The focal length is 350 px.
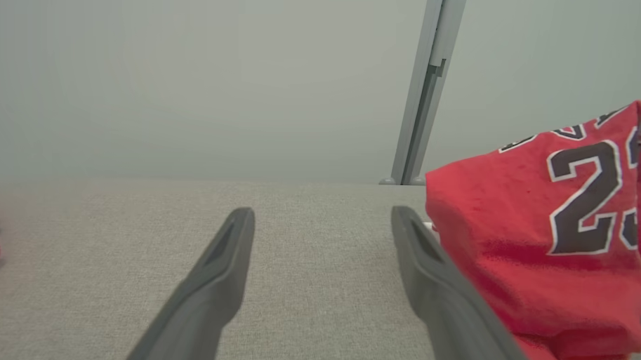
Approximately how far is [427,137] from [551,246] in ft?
1.823

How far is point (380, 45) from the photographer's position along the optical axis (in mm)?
627

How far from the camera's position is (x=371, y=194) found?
0.431 meters

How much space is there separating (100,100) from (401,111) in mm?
561

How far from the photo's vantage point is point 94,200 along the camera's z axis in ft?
1.226

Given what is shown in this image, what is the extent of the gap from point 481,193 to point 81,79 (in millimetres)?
658

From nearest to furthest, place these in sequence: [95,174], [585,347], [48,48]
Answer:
[585,347] → [48,48] → [95,174]

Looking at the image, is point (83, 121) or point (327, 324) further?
point (83, 121)

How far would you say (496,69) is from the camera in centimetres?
67.4

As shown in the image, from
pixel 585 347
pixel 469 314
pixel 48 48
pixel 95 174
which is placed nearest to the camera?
pixel 469 314

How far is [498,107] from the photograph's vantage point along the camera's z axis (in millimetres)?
714

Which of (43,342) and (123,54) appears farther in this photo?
(123,54)

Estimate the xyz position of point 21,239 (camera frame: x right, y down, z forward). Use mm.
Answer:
(-263, 53, 304)

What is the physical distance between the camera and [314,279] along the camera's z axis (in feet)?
0.916

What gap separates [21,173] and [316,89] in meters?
0.586

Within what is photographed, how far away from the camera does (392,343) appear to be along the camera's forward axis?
9.12 inches

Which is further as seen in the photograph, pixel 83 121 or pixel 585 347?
pixel 83 121

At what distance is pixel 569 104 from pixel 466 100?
23.4 cm

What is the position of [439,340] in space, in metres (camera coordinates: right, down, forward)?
(0.025, 0.034, 0.073)

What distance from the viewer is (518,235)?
0.210 metres

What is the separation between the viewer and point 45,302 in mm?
243

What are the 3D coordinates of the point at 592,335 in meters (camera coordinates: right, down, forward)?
(0.163, 0.094, 0.203)

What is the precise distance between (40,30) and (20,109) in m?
0.151
